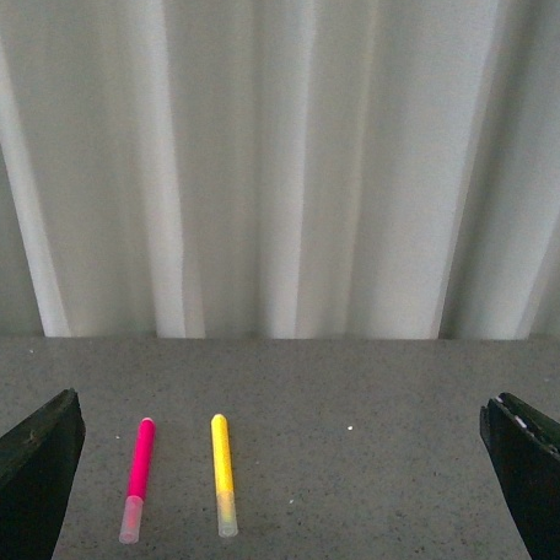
How should the gripper move laterally to line up with the pink pen at (x=143, y=451): to the right or to the left?
[A] left [B] right
A

What 3D move in camera directions (left/right, up/down, forward/back) takes the pink pen at (x=143, y=451) to the position of the yellow marker at (x=222, y=459)?
[A] 7.7 cm right, 0.5 cm down and 1.0 cm back [B] 7.7 cm left, 0.5 cm down and 1.0 cm back
A

